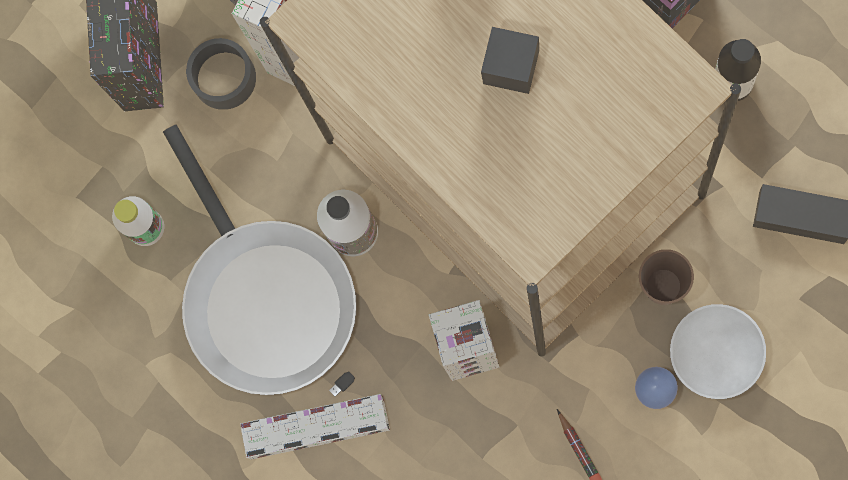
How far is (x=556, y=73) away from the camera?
2.134 m

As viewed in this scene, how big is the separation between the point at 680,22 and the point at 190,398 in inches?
33.94

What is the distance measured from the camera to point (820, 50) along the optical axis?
2.717 m

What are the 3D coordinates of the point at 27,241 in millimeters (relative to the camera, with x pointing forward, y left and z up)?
(2757, 560, -2)

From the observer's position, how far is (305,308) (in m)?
2.706

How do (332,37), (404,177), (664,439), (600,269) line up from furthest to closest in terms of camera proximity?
(664,439)
(600,269)
(404,177)
(332,37)

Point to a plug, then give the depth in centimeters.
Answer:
[342,383], 267.9 centimeters

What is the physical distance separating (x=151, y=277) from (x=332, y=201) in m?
0.339

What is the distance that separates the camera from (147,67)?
268.4 centimetres

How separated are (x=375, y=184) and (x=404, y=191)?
207 millimetres

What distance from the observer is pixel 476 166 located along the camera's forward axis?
2.123m

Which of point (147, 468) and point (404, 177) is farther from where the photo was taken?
point (147, 468)

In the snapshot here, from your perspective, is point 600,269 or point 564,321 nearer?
point 600,269

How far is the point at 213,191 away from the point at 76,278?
0.773ft

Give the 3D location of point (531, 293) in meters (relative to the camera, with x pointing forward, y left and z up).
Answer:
(2.094, -0.115, -0.057)

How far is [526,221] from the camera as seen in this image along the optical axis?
2.108 m

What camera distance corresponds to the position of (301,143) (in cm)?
275.1

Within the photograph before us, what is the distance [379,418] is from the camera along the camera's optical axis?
263.6 centimetres

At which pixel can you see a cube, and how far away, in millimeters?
(510, 60), 2087 millimeters
